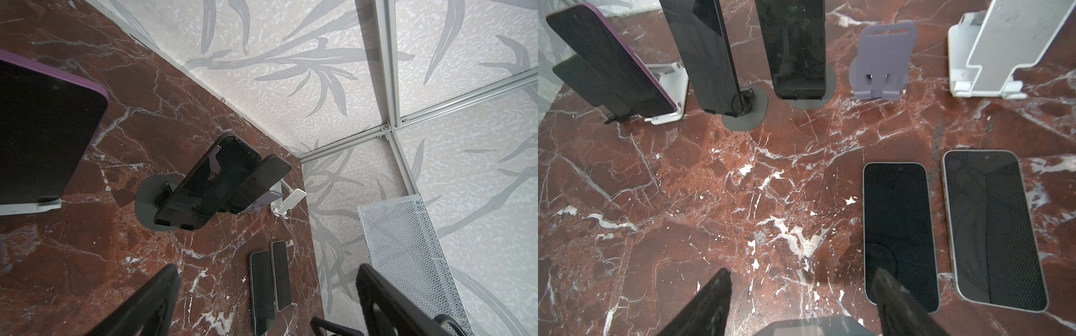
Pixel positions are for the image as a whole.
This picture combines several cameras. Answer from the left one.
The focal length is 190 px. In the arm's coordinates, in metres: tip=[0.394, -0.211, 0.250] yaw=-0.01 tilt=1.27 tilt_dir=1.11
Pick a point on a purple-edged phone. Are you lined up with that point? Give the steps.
Purple-edged phone: at (43, 130)
Spot straight below the gripper: (87, 288)
Error right in the picture ≈ -0.095 m
Error up in the picture ≈ 0.086 m
Picture right, in the arm's axes = (cos(yaw), sin(yaw)) = (cos(-0.01), sin(-0.01)) = (1.000, -0.010)
Picture up, in the arm's axes = (-sin(yaw), cos(yaw)) = (0.010, 1.000)
Move = error right × picture right + error up × picture up = -0.095 × (1.000, -0.010) + 0.086 × (0.010, 1.000) = (-0.094, 0.087) m
Goal = tip + move = (0.394, -0.211) + (-0.094, 0.087) = (0.300, -0.124) m
Distance to move = √((-0.094)² + 0.087²) = 0.128 m
Lined up (within 0.02 m)? 0.128 ≥ 0.02, so no
